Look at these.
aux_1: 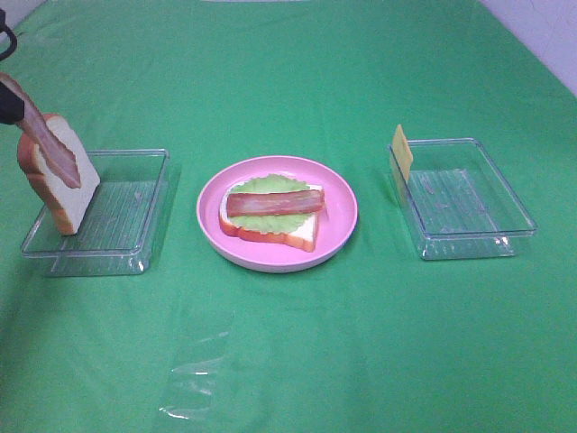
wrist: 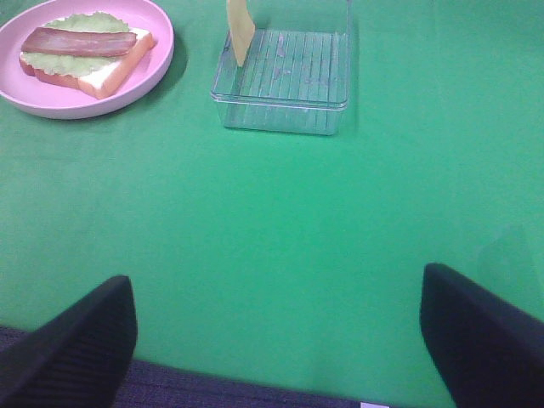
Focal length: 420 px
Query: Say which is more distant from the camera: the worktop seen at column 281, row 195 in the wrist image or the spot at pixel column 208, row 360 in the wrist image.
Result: worktop seen at column 281, row 195 in the wrist image
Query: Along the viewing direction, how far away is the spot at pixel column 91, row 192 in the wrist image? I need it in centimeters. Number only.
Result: 40.3
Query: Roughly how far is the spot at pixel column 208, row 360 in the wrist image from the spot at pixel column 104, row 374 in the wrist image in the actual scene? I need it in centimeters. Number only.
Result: 23.4
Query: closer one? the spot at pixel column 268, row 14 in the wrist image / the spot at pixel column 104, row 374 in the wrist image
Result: spot at pixel column 104, row 374 in the wrist image
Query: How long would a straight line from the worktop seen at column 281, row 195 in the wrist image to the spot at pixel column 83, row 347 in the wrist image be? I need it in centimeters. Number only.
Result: 31.3
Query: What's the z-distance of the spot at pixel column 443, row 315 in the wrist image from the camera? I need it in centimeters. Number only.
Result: 10.7
